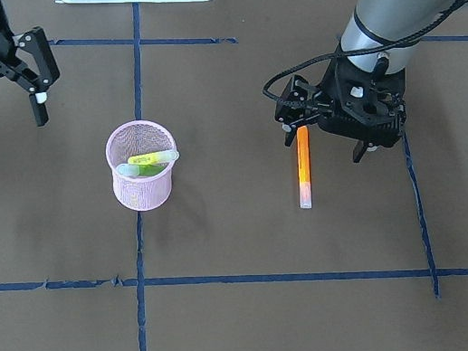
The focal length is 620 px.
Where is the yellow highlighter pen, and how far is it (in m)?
(150, 158), 0.834 m
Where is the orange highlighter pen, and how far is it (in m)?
(302, 132), 0.930 m
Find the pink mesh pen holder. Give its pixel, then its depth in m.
(129, 139), 0.859 m
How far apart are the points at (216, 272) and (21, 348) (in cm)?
27.1
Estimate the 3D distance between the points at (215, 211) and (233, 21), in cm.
34.0
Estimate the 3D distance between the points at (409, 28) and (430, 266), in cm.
38.0
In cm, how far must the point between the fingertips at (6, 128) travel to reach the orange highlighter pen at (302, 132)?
43.6
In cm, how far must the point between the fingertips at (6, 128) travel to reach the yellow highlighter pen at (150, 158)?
19.9
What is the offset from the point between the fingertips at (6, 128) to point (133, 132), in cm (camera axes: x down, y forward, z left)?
-1.1, 13.7, -13.5
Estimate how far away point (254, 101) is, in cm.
95.7
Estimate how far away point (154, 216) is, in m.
0.87
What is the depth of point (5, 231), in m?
0.85
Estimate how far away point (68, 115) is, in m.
0.93
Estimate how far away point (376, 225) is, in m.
0.88
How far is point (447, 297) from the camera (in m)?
0.84
